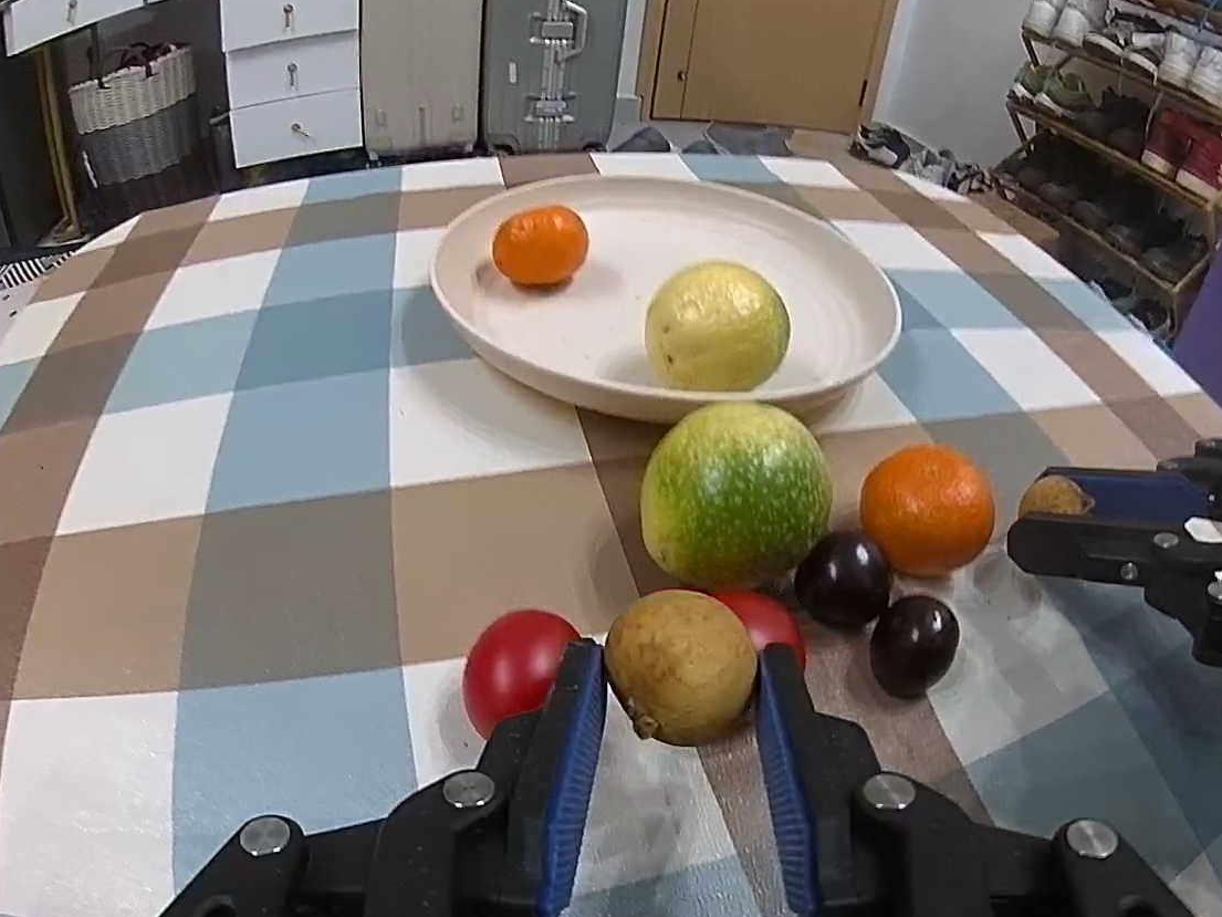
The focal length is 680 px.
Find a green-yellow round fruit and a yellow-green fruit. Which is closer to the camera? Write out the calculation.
Green-yellow round fruit: at (738, 487), depth ≈ 17.8 cm
Yellow-green fruit: at (719, 322), depth ≈ 23.6 cm
Compare the depths: 17.8 < 23.6
Answer: green-yellow round fruit
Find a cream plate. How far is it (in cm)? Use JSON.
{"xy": [572, 342], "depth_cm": 28.8}
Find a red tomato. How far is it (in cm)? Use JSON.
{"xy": [510, 671], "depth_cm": 14.9}
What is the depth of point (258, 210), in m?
0.375
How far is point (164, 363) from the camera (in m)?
0.252
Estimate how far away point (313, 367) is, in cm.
26.2
